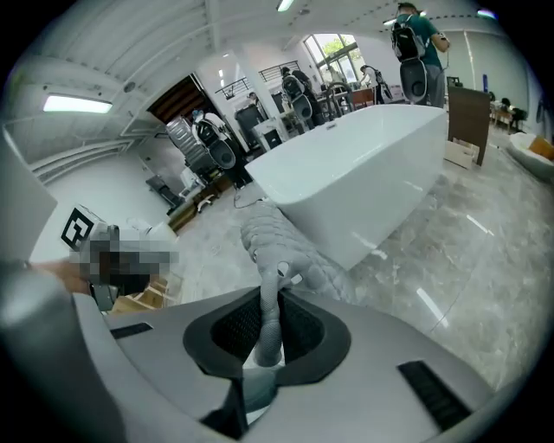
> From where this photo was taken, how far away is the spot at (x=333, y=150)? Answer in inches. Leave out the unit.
36.7
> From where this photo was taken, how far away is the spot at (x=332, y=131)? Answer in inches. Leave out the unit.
34.2
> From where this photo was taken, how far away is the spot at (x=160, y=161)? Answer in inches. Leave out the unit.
121.2
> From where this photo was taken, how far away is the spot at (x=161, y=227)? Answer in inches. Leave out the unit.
80.9
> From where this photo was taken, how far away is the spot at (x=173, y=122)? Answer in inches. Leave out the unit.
76.7
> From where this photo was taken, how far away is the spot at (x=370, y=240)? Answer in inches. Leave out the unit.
22.6
